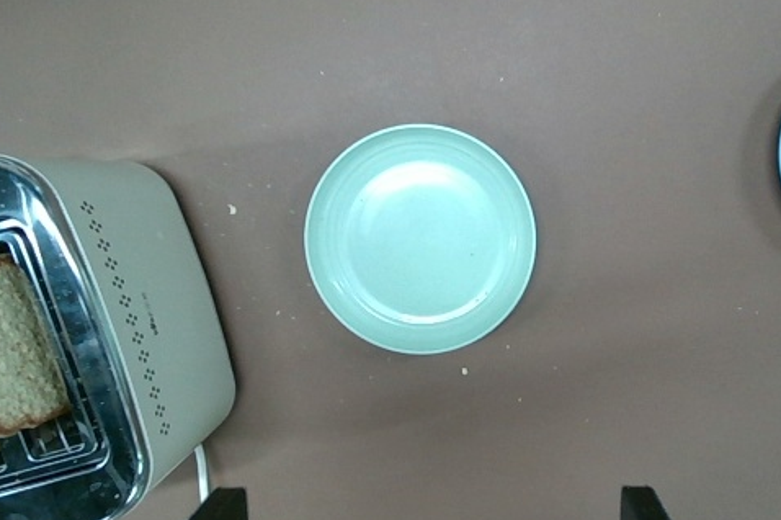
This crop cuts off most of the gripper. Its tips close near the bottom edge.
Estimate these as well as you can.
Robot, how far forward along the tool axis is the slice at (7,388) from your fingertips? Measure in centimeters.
21.1 cm

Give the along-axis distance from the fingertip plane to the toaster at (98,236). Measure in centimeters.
26.1 cm

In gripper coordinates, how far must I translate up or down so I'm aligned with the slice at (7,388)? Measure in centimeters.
Down by 3.4 cm

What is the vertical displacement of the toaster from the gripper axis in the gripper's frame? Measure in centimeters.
Up by 5.6 cm

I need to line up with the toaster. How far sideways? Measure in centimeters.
Left by 24.2 cm

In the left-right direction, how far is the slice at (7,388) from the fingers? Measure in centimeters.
Left by 27.2 cm

